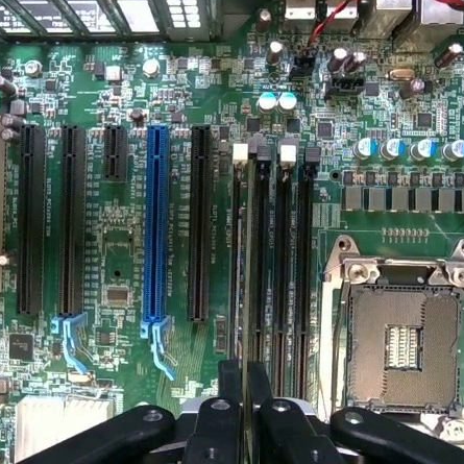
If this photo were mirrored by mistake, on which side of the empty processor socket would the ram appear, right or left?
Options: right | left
right

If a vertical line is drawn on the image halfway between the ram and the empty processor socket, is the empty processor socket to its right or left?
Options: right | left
right

